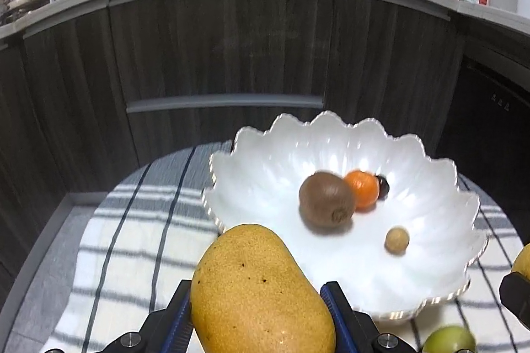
Prompt: check: width of the kiwi at (326, 196) < 11 cm? (Y/N)
Response: Y

Prompt: Please determine how far apart the cloth at (146, 237) and the small orange at (365, 184) are.
Response: ~24.6 cm

Prompt: What distance is the kiwi at (326, 196) from the camera at?
Response: ~26.6 cm

